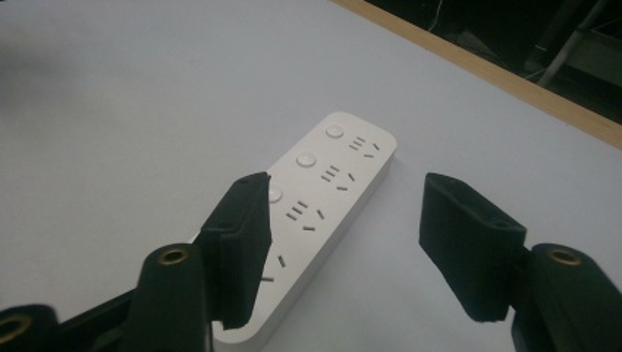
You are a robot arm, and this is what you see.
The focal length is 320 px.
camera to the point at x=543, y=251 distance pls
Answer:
6.6 cm
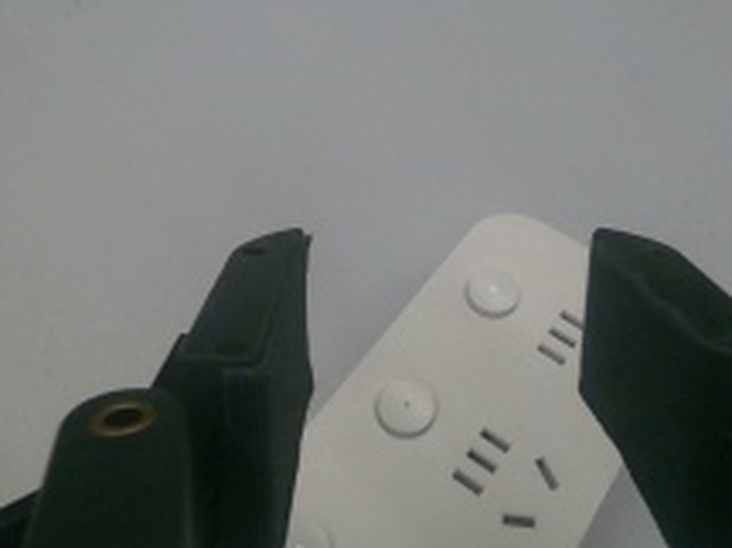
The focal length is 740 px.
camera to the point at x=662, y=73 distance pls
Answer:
31.2 cm
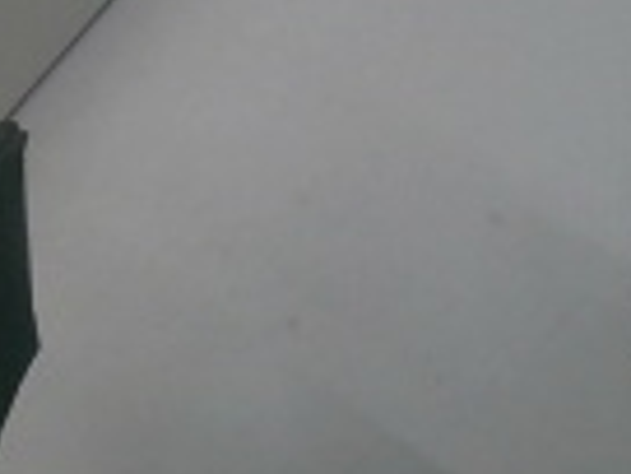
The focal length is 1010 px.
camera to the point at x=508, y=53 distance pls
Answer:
18.0 cm
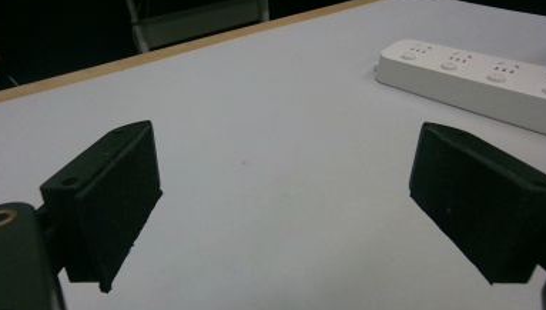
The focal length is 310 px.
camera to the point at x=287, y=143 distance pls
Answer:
29.1 cm
